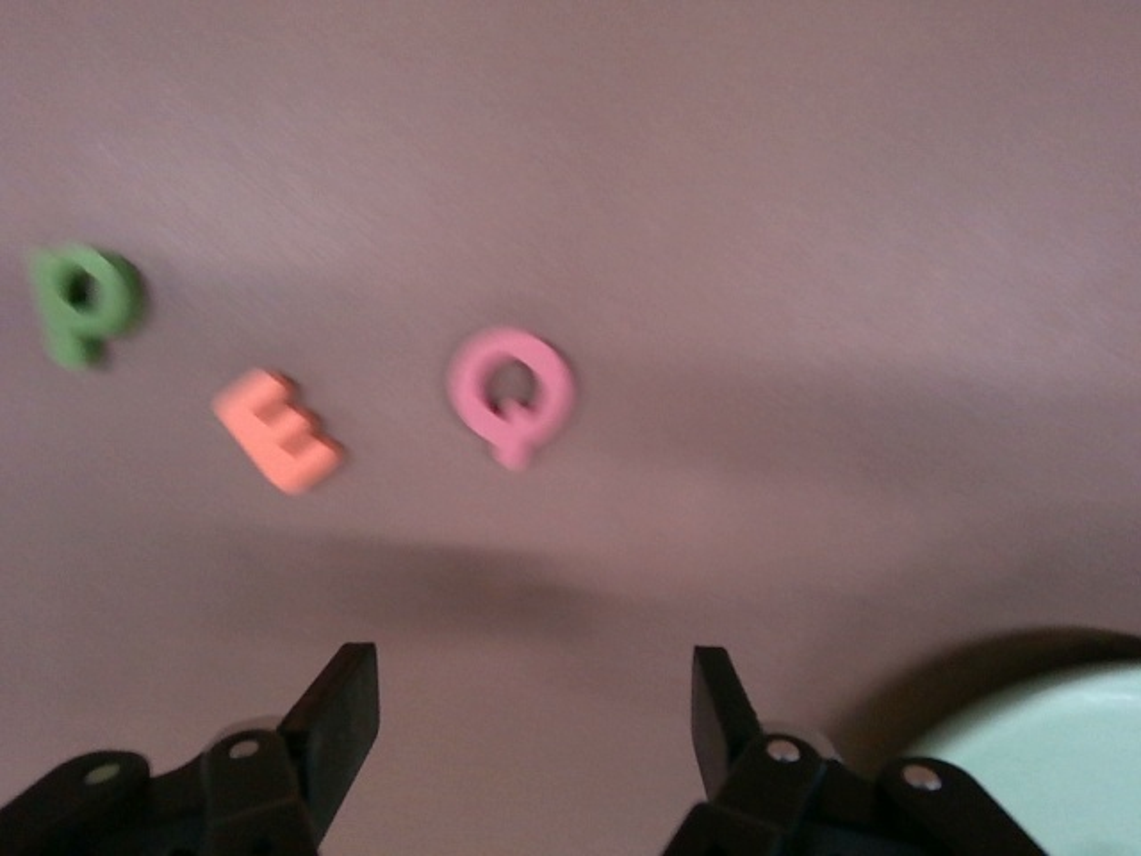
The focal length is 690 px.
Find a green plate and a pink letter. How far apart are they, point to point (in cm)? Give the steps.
Green plate: at (1052, 744), depth ≈ 22.2 cm
Pink letter: at (512, 427), depth ≈ 20.0 cm
Difference in the image plane ≈ 20.1 cm
Depth difference = 22.2 - 20.0 = 2.2 cm
Distance = √(difference in the image plane² + depth difference²) = √(20.1² + 2.2²) = 20.2 cm
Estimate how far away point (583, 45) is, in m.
0.19
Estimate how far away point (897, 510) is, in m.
0.21
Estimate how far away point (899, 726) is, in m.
0.23
